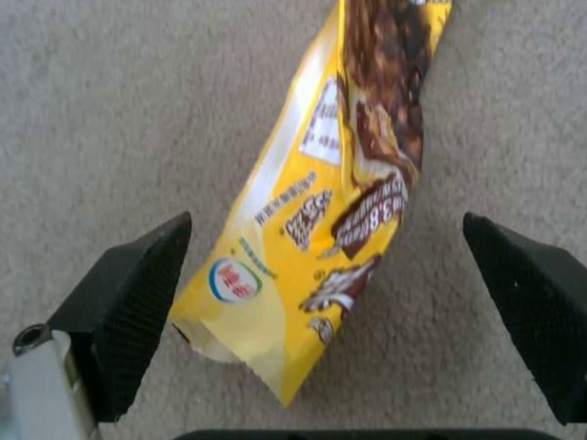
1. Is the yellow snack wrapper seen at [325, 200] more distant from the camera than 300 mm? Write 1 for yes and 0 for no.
0
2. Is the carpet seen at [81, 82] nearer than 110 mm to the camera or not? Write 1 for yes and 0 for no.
0
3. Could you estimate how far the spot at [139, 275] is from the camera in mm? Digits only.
88
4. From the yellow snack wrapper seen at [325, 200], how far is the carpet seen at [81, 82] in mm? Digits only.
152
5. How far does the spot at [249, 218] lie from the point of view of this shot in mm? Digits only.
130
